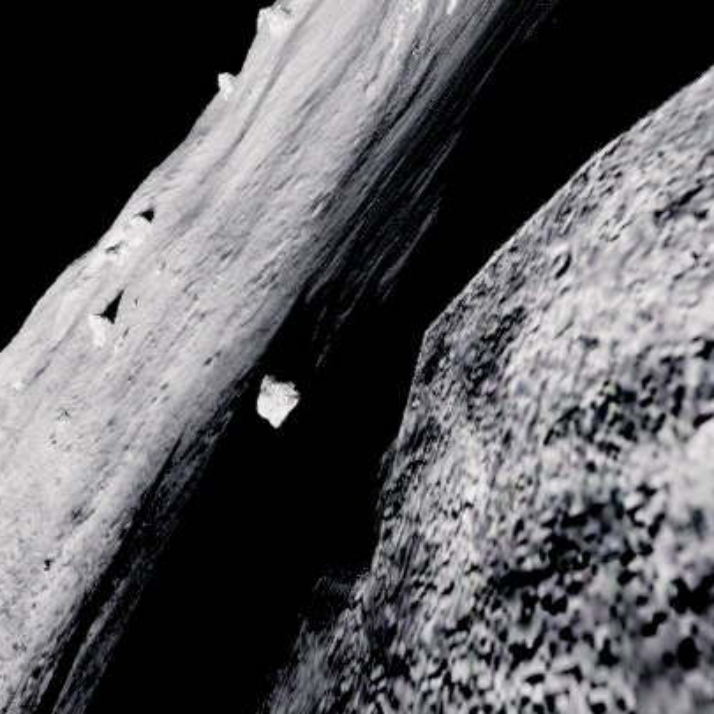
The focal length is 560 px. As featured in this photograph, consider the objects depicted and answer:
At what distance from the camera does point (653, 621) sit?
104cm

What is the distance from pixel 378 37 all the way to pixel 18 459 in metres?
51.7

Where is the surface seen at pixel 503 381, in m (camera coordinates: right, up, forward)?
(0.45, -0.07, 1.72)

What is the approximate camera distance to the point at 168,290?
4756 centimetres

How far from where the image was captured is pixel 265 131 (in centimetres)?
4723

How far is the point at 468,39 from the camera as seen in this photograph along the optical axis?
54.3 ft

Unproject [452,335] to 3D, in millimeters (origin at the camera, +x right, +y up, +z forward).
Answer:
(390, 95, 2252)

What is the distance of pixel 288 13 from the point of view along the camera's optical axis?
63753 millimetres

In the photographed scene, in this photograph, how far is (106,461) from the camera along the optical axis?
1563 inches

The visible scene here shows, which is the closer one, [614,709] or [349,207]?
[614,709]

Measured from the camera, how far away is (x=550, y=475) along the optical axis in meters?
1.40

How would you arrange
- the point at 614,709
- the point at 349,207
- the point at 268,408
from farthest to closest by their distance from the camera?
the point at 349,207 → the point at 268,408 → the point at 614,709

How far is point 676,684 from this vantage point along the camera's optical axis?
37.7 inches

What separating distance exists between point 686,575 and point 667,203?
87 cm

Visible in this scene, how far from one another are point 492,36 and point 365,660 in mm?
12826

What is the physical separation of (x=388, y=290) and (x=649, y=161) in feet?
17.3

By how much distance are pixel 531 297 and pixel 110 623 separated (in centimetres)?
1562

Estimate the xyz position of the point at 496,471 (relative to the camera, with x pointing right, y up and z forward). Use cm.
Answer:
(40, -31, 160)

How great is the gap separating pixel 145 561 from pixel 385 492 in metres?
14.4

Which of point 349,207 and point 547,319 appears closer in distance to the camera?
point 547,319

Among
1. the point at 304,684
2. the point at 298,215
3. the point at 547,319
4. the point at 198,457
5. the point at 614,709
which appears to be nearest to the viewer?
the point at 614,709

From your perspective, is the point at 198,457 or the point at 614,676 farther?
the point at 198,457

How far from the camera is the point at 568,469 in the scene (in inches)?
53.1
